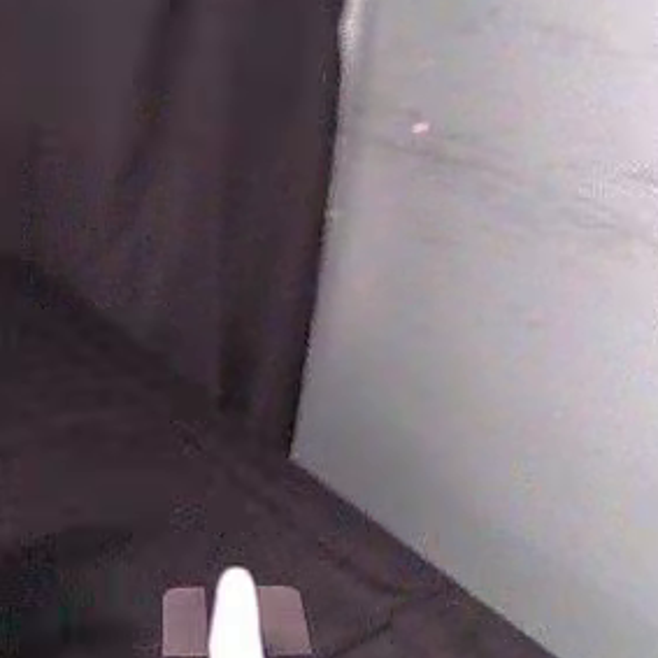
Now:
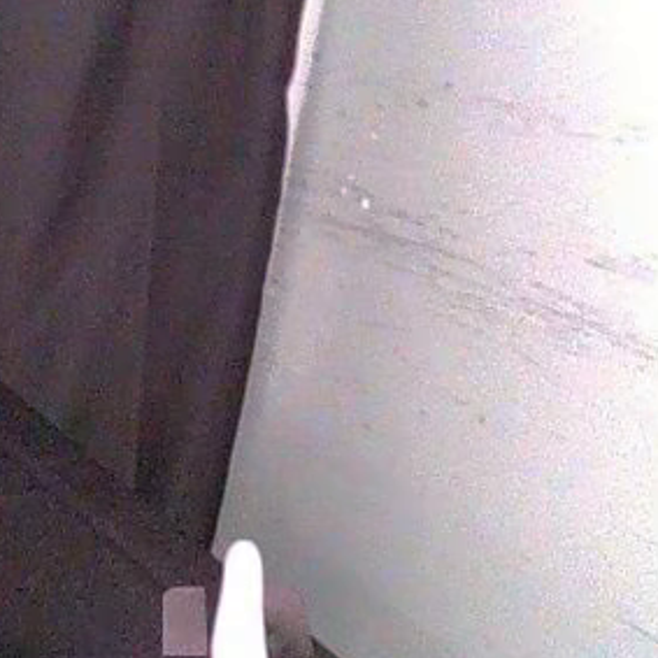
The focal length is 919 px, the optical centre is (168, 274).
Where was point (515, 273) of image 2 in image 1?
[560, 187]
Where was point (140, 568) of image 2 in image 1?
[227, 469]
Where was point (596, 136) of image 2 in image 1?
[633, 56]
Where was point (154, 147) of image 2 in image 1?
[221, 84]
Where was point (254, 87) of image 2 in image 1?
[311, 22]
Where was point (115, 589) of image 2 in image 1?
[201, 479]
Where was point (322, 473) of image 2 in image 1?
[388, 375]
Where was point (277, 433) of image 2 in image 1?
[347, 341]
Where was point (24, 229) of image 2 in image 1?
[106, 166]
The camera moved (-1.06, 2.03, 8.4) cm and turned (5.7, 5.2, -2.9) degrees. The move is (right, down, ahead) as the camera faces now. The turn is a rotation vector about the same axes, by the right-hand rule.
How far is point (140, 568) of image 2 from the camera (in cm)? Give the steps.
In image 1: (227, 469)
Lens distortion: small
Without the rotation = (227, 469) rotated by (-5.7, -5.2, 2.9) degrees = (131, 567)
Disparity in x = 131 - 140 = -9 px, too small to triangulate
Depth by eye ≈ 52.6 cm
